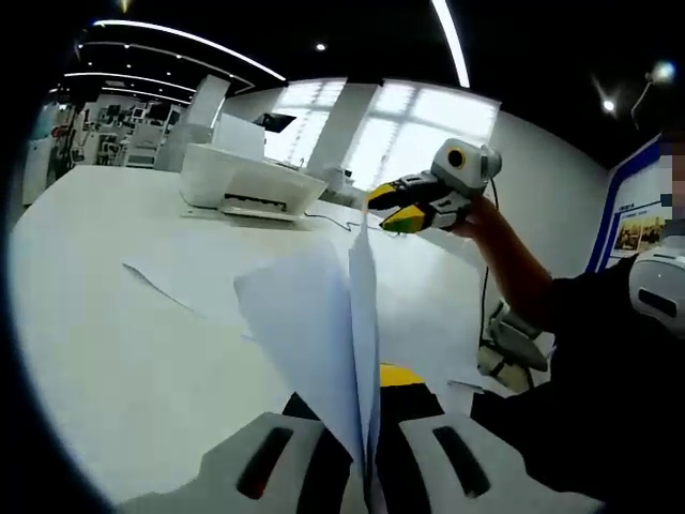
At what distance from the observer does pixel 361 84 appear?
8.967ft

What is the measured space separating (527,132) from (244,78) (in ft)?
18.295

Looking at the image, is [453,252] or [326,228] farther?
[453,252]

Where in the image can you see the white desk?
(96, 321)

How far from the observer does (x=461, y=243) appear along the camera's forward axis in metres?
2.264

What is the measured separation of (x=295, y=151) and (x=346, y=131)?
0.997m

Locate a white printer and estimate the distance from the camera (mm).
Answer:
(248, 180), 513 mm

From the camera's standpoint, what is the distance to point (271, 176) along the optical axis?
1.727ft

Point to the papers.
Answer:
(322, 332)

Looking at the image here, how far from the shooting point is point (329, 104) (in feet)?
10.066

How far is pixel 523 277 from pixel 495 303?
7.055ft

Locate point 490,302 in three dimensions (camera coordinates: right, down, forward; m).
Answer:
(1.408, 0.485, 2.063)

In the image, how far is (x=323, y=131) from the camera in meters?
3.086

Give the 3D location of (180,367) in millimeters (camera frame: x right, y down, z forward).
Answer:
(-137, 86, 117)

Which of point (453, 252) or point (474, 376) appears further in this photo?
point (453, 252)

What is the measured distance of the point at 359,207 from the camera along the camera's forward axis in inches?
113.45

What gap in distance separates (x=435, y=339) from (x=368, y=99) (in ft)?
11.103

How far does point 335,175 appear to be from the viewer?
245.2 centimetres

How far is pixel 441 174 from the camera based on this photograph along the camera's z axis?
28.3 centimetres

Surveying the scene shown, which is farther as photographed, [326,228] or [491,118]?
[491,118]
